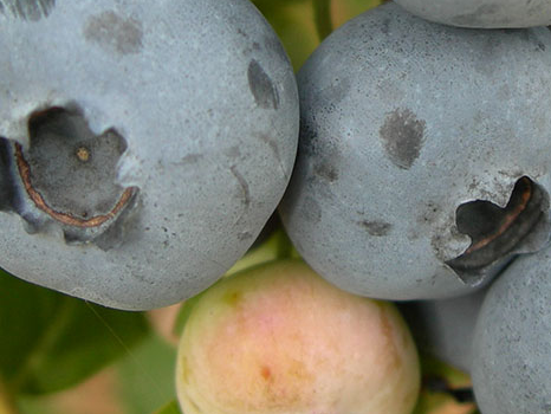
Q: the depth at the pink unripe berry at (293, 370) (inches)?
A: Depth: 2.8 in.
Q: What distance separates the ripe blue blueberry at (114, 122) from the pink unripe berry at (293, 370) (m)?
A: Looks like 0.018 m.
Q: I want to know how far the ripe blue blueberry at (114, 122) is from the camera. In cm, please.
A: I'd estimate 5.9 cm.
